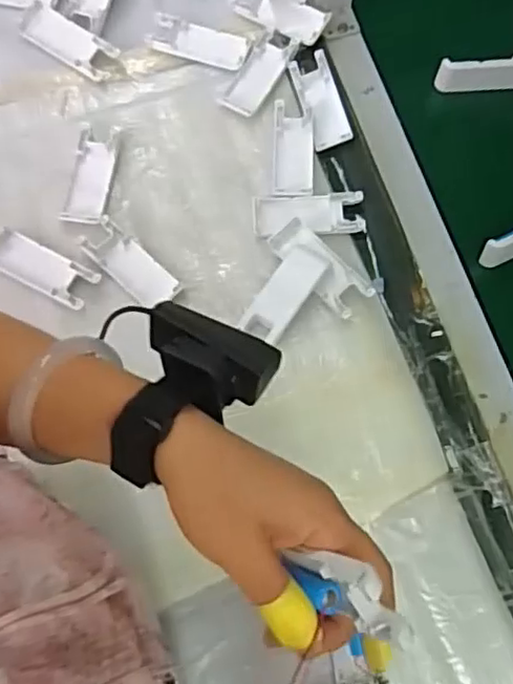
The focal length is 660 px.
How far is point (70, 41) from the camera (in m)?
0.661
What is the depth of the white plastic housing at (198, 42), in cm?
67.6
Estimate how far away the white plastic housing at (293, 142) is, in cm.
64.3
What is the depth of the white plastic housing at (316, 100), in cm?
65.9
